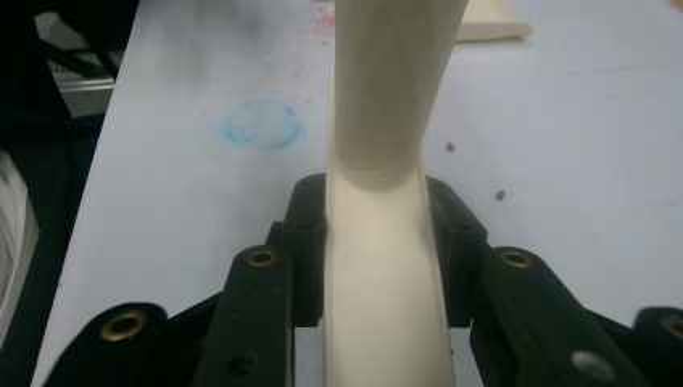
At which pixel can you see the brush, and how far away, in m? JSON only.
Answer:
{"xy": [385, 273], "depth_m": 0.082}

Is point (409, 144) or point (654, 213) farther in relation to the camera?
point (654, 213)

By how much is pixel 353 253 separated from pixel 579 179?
0.637 ft

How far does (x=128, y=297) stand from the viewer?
16.8 centimetres

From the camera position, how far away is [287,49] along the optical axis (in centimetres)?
27.5

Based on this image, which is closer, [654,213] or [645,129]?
[654,213]

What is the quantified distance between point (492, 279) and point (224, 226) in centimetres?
15.3

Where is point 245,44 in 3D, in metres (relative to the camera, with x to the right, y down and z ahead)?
(-0.075, -0.120, 0.278)

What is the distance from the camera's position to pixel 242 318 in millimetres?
58

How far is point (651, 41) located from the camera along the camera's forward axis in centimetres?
29.5

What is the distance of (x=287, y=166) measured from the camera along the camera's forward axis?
21.3 cm

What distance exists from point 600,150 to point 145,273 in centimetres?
28.1

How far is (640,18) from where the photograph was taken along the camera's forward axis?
0.313 m

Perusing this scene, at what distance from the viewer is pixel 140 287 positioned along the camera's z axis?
171 millimetres

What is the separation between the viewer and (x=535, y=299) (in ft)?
0.201

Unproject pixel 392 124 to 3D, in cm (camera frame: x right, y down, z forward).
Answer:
(1.3, -1.7, 8.6)

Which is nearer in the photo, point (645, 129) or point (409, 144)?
point (409, 144)

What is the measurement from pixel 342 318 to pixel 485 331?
0.098ft
